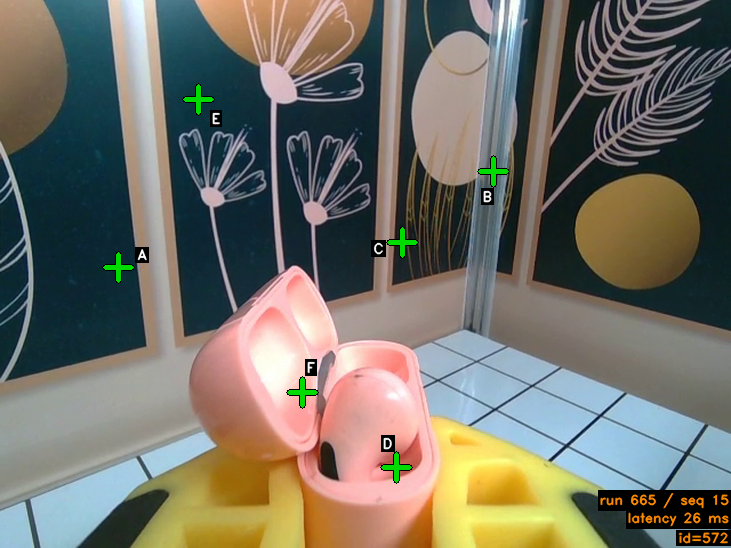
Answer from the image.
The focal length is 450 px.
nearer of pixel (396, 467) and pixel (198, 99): Pixel (396, 467).
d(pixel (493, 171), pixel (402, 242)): 0.239 m.
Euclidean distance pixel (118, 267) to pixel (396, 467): 0.488 m.
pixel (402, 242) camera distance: 0.757 m.
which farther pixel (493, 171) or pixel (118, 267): Pixel (493, 171).
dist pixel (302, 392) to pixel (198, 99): 0.495 m.
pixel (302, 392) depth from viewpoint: 0.075 m.
